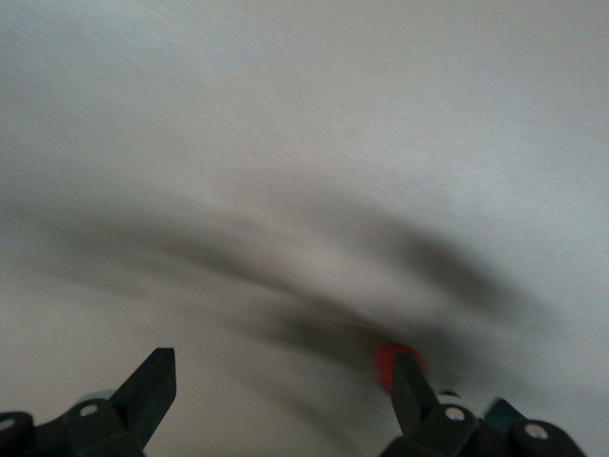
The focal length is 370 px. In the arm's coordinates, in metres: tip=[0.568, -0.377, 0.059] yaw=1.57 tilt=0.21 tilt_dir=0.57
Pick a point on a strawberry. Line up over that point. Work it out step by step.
Strawberry: pixel (383, 366)
Spot straight below the gripper: (278, 308)
Error right in the image ≈ 0.067 m
Error up in the image ≈ -0.045 m
Image right, in the arm's axes = (cos(yaw), sin(yaw)) = (cos(1.57), sin(1.57)) = (0.001, 1.000)
Image up, in the arm's axes = (-sin(yaw), cos(yaw)) = (-1.000, 0.001)
Move = error right · image right + error up · image up = 0.067 · (0.001, 1.000) + (-0.045) · (-1.000, 0.001) = (0.045, 0.067) m
New position = tip + move = (0.568, -0.377) + (0.045, 0.067) = (0.613, -0.310) m
Length of the move = √(0.045² + 0.067²) = 0.081 m
Already lined up (within 0.02 m)? 0.081 ≥ 0.02, so no
